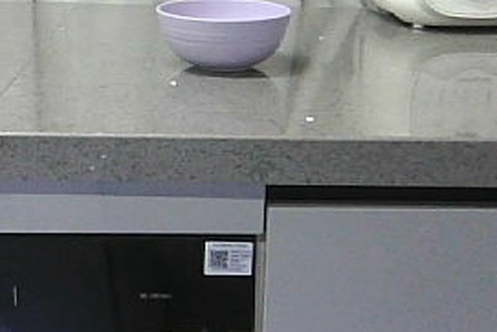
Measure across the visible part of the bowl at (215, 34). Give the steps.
Physical size ≈ 11.7 cm
Edge pixels: (164, 34), (285, 34)
Size in the image = 285 − 164 = 121 px
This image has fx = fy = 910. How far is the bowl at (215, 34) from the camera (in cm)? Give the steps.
Depth = focal length × physical size ÷ size in the image = 910 × 11.7 ÷ 121 = 88.0 cm
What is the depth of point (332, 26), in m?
1.152
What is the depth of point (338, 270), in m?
0.750
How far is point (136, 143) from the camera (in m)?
0.696
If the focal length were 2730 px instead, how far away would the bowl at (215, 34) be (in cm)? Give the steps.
Depth = focal length × physical size ÷ size in the image = 2730 × 11.7 ÷ 121 = 264.0 cm
